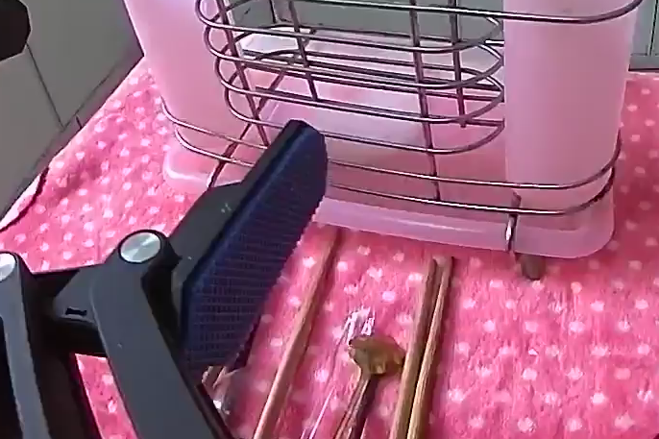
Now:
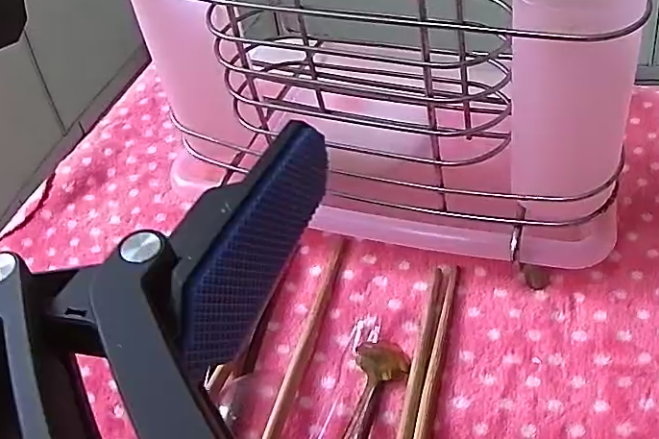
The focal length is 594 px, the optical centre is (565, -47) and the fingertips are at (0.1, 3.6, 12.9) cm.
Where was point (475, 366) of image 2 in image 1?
[471, 359]
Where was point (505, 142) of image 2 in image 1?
[499, 129]
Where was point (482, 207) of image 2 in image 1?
[477, 195]
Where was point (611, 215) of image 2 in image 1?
[608, 203]
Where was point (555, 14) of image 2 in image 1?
out of view
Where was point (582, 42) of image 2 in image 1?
[575, 24]
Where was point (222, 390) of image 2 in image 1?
[215, 385]
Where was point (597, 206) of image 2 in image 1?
[594, 193]
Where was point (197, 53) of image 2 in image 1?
[187, 42]
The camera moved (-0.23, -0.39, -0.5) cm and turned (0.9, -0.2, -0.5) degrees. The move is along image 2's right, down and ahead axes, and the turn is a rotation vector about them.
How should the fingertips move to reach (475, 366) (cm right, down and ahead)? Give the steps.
Same point in image 1: (471, 359)
Lens distortion: too large to triangulate
Depth ≈ 23.1 cm
Right of the camera ≈ -4.3 cm
Down from the camera ≈ 19.8 cm
Offset = (right, down, depth) - fingertips = (-4.3, 19.8, 23.1) - (0.1, 3.6, 12.9) = (-4.4, 16.2, 10.2) cm
Between the fingers? no
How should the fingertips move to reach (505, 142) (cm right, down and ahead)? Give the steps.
Same point in image 1: (499, 129)
Lens distortion: small
Without the rotation = (499, 129) rotated by (-0.9, 0.2, 0.5) degrees = (499, 139)
Parallax in x = 499 - 505 = -6 px, too small to triangulate
Depth ≈ 32.6 cm
Right of the camera ≈ -3.4 cm
Down from the camera ≈ 10.8 cm
Offset = (right, down, depth) - fingertips = (-3.4, 10.8, 32.6) - (0.1, 3.6, 12.9) = (-3.5, 7.2, 19.7) cm
Between the fingers? no
